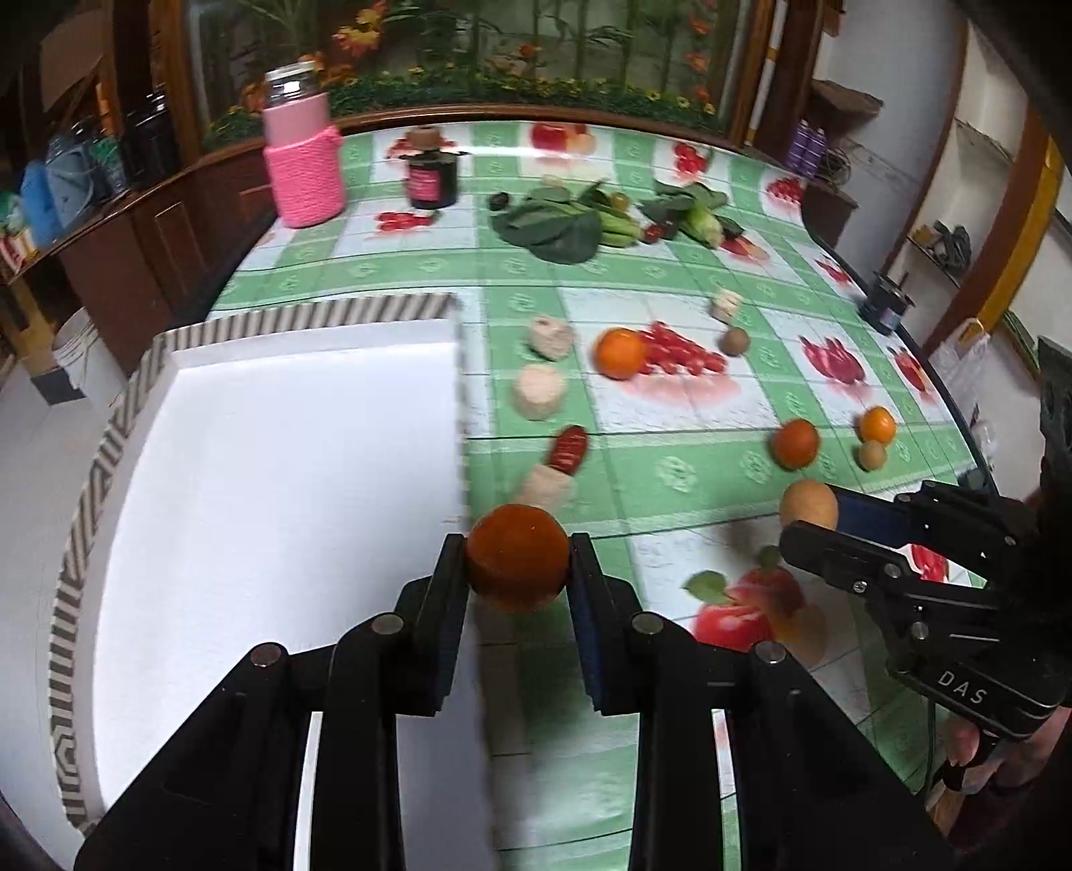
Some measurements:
Let me know the depth of the dark orange round fruit at (515, 549).
10.5 cm

Please compute the straight-line distance between the pink knitted holder at (303, 171) and the white tray at (281, 479).
32.0 cm

In the real world, how wide is the dark orange round fruit at (515, 549)?
2.7 cm

which one is more distant the red fruit at (735, 627) or the pink knitted holder
the pink knitted holder

